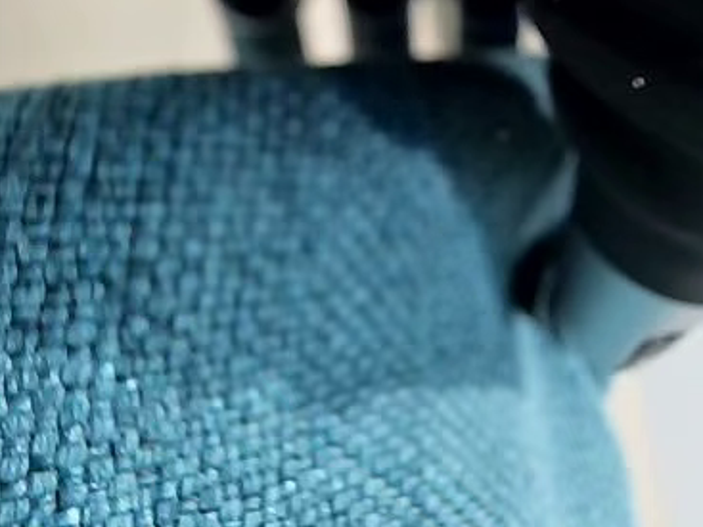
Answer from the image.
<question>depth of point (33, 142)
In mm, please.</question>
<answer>approximately 74 millimeters</answer>
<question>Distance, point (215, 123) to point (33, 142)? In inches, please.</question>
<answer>approximately 0.8 inches</answer>
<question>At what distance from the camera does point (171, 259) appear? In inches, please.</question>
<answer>approximately 2.9 inches</answer>
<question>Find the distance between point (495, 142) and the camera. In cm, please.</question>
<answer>approximately 8.8 centimeters</answer>
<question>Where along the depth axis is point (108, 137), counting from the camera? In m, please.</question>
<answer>approximately 0.076 meters</answer>
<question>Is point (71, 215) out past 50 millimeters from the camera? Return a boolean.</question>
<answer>true</answer>
